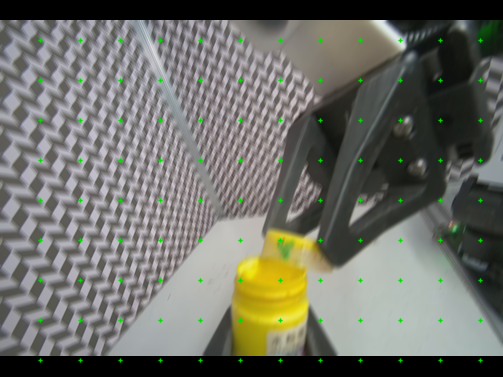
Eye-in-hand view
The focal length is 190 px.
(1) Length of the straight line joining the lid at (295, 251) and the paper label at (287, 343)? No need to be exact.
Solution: ~0.03 m
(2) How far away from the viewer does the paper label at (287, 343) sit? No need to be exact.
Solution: ~0.07 m
